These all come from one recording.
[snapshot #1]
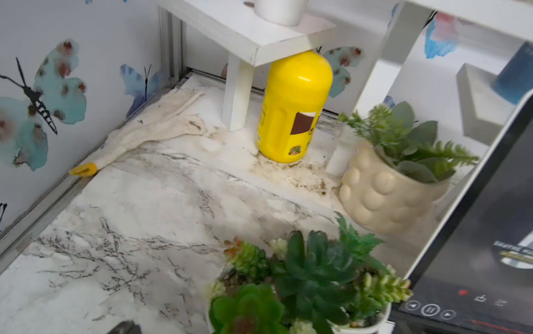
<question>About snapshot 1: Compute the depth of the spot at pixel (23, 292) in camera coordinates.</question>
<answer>~21.0 cm</answer>
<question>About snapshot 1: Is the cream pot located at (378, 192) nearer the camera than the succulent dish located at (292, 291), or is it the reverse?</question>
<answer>The succulent dish</answer>
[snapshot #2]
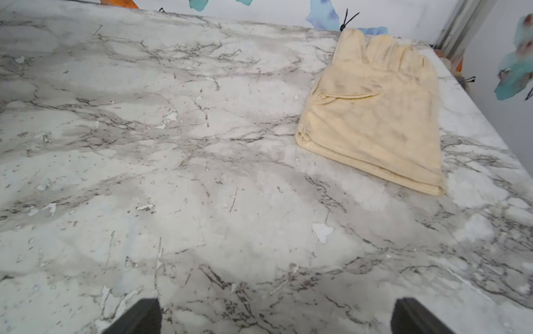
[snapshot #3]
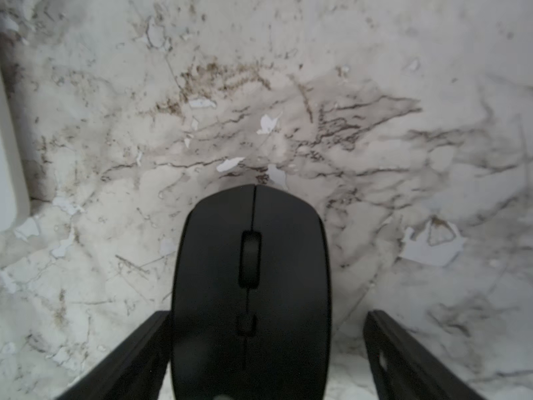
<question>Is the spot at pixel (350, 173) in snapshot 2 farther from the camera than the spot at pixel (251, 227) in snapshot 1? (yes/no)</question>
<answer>No</answer>
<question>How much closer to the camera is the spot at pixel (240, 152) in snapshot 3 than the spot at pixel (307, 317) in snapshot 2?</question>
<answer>5.9 cm</answer>
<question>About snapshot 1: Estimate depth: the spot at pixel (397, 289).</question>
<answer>~20.3 cm</answer>
